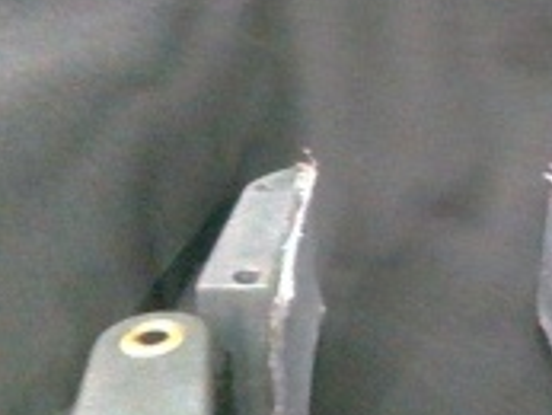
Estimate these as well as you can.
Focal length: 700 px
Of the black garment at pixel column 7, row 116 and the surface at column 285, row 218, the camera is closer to the surface at column 285, row 218.
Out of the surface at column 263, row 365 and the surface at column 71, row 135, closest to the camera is the surface at column 263, row 365.
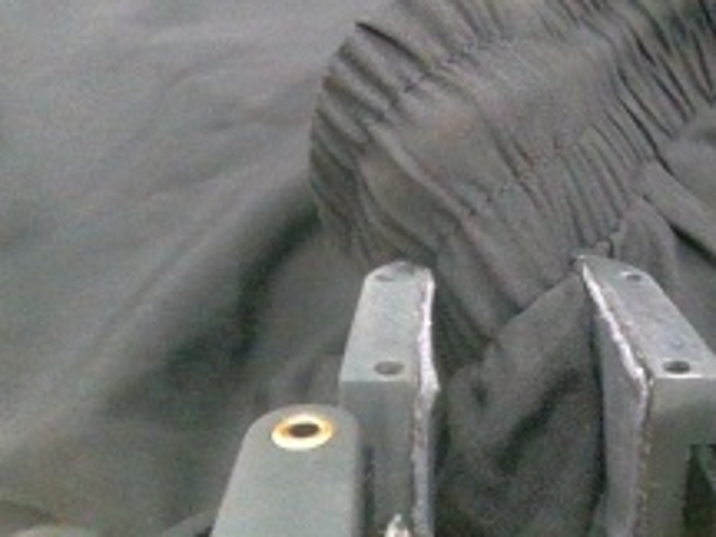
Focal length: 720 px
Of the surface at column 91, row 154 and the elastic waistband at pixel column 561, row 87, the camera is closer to the elastic waistband at pixel column 561, row 87.
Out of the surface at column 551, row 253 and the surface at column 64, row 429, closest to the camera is the surface at column 551, row 253.
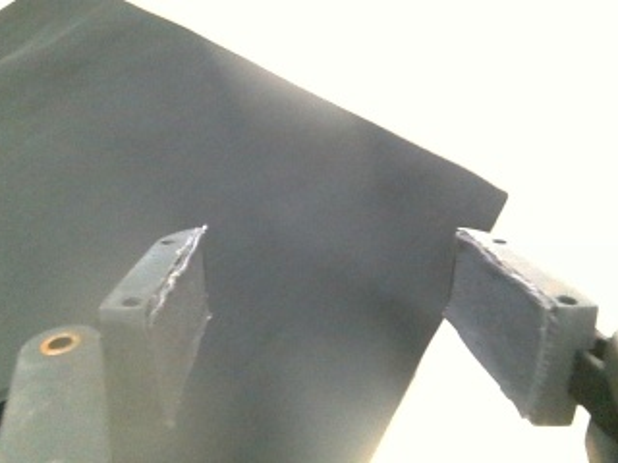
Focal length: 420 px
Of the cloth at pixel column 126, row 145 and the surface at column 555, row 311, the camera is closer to the surface at column 555, row 311.
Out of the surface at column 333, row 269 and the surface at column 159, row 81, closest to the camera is the surface at column 333, row 269.
